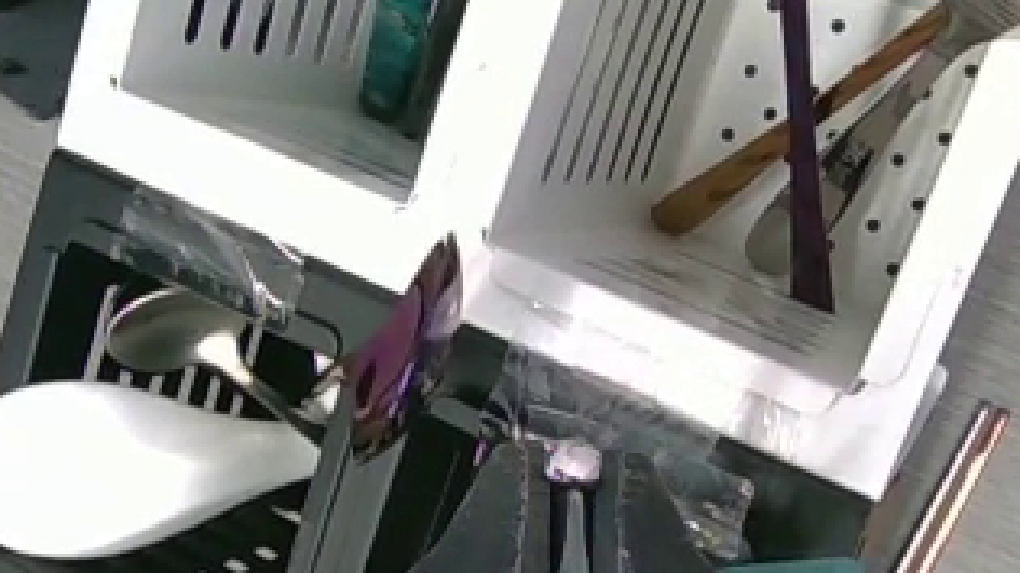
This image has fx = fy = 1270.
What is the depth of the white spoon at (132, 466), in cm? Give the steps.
Real span ≈ 3.6 cm
Opposite edges: (132, 390), (132, 548)
Span in pixels = 548 − 390 = 158 px
Distance = focal length × real span ÷ span in pixels = 1270 × 3.6 ÷ 158 = 28.9 cm
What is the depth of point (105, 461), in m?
0.284
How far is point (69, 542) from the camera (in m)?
0.282
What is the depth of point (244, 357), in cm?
29.0
